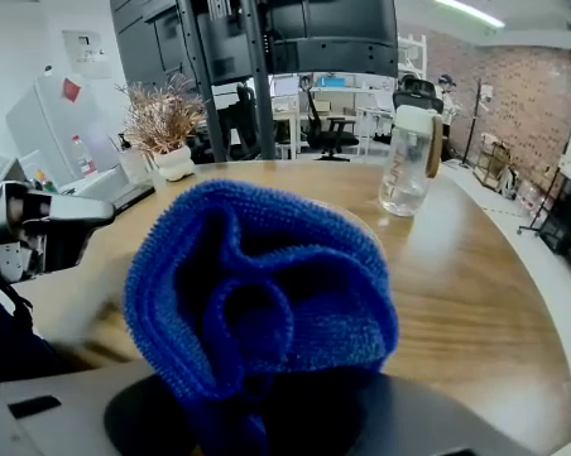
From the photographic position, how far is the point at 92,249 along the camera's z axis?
0.824 feet

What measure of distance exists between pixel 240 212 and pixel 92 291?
29.2 centimetres

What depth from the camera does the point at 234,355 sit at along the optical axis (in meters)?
0.057

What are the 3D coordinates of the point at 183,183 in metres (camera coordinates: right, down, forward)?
(-0.265, -0.126, 0.461)

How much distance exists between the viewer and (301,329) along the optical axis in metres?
0.068

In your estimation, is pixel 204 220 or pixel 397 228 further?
pixel 397 228

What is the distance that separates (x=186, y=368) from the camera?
0.048 m

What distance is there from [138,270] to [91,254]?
1.186ft

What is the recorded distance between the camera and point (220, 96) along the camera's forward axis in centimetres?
145.9

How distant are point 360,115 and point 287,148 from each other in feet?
4.012

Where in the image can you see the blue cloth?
(259, 297)

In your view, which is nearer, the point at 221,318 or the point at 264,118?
the point at 221,318

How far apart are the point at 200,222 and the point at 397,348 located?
187 millimetres

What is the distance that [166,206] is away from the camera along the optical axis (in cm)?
36.2

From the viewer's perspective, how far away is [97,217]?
0.151 m

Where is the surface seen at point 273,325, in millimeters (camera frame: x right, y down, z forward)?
(-3, 36, 66)

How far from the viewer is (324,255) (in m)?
0.070

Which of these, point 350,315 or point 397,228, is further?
point 397,228
